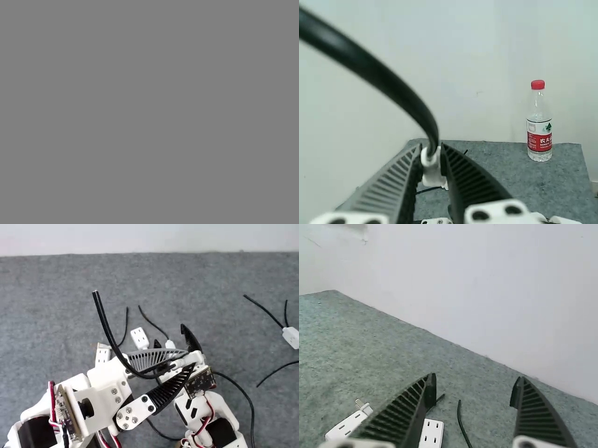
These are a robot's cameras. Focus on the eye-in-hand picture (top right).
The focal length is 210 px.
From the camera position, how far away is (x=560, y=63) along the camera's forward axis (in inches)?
23.29

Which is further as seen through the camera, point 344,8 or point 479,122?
point 479,122

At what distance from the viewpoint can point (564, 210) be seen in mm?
432

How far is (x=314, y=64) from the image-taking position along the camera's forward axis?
541 mm

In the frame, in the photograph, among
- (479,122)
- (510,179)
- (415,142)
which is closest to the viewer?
(510,179)

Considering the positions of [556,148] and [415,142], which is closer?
[556,148]

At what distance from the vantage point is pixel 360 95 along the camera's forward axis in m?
0.669

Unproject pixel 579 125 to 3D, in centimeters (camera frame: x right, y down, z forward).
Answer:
(40.0, 3.9, 64.2)

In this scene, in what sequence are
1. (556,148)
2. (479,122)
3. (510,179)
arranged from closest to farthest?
(510,179), (556,148), (479,122)

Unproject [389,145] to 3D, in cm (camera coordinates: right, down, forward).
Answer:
(-21.3, 12.2, 78.1)

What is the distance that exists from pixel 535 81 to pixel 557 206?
0.300m

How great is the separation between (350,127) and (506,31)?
1.761ft

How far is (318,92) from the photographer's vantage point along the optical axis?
0.548 metres

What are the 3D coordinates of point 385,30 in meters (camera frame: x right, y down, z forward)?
(-0.212, -0.281, 0.725)

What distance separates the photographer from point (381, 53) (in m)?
0.743

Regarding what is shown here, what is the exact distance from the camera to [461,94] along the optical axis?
0.730 metres

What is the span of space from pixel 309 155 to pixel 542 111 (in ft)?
1.972

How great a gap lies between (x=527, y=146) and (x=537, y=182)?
172 mm

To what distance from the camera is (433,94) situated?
2.532 ft

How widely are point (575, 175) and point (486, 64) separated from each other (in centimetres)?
38.9

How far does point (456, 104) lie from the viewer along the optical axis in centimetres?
75.4

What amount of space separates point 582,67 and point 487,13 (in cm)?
30.2

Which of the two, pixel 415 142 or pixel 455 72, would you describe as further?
pixel 415 142
